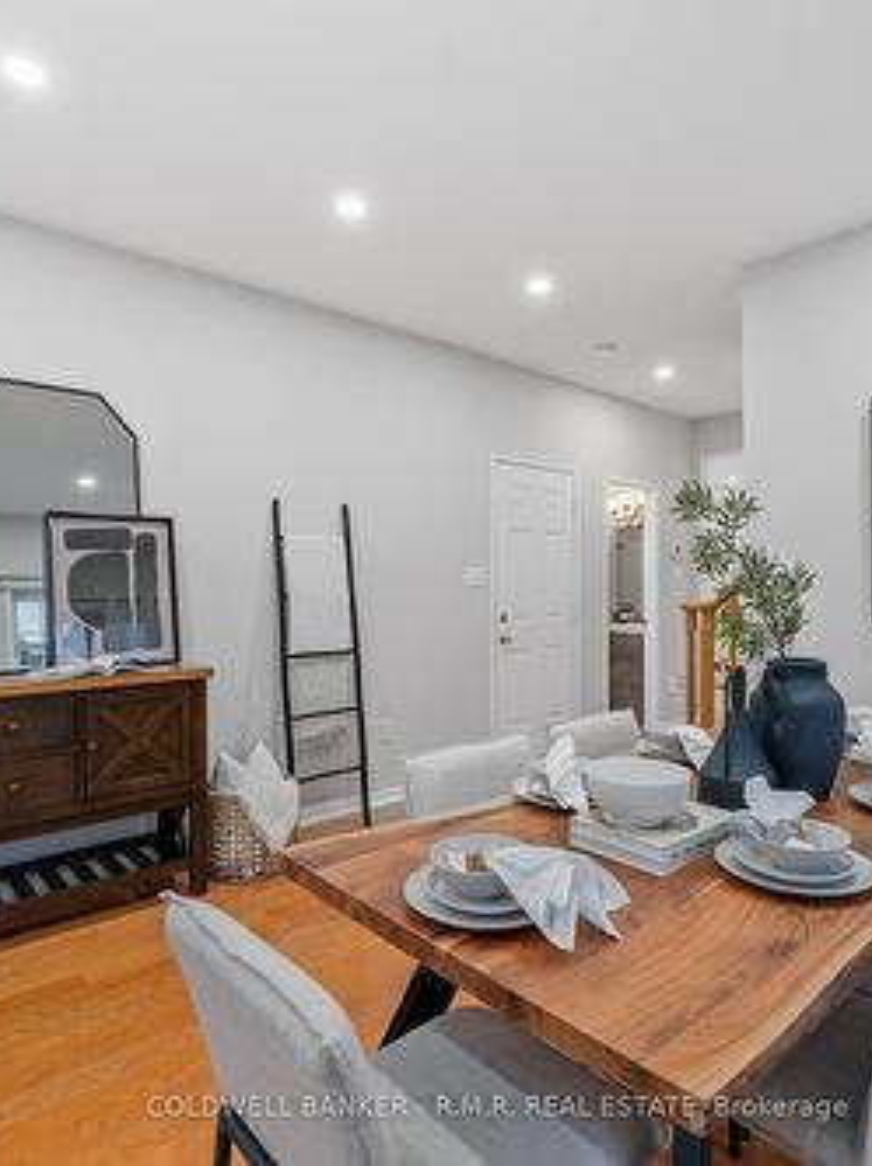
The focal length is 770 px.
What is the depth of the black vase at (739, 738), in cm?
168.5
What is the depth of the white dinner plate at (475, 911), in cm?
116.7
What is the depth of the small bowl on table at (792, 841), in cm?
132.2
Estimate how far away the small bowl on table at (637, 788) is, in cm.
146.8
